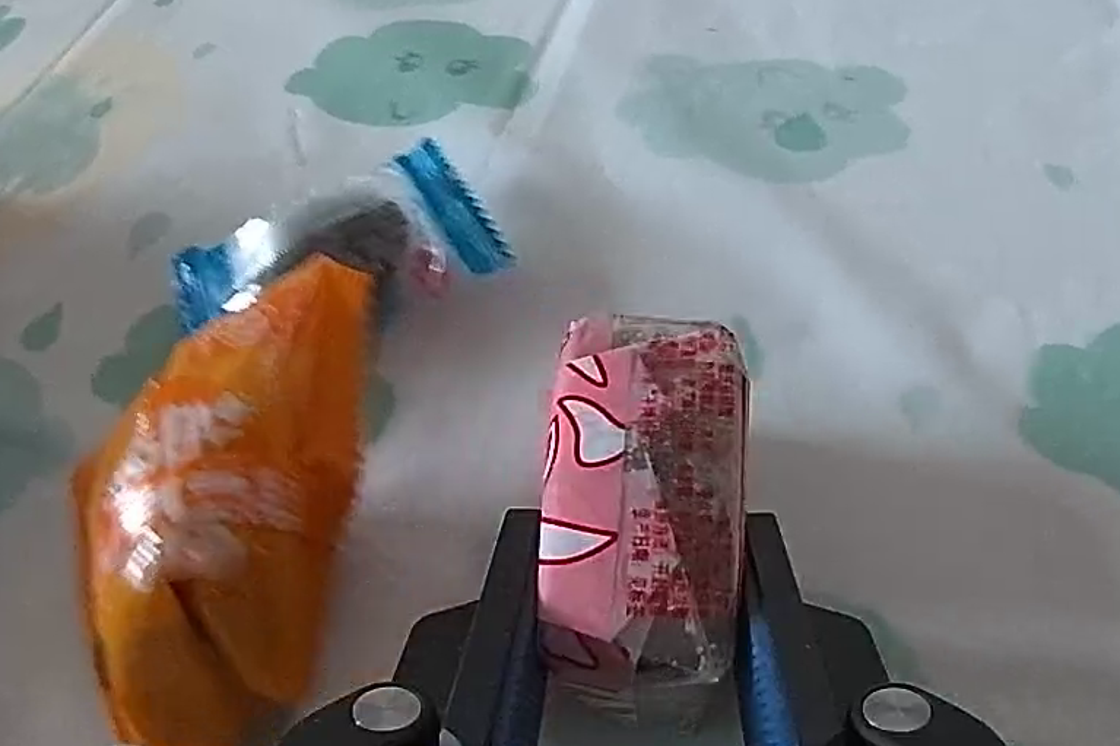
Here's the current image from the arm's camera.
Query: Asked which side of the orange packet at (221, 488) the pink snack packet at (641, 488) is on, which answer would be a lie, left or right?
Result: left
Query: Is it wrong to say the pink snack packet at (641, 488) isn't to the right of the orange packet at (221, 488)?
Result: yes
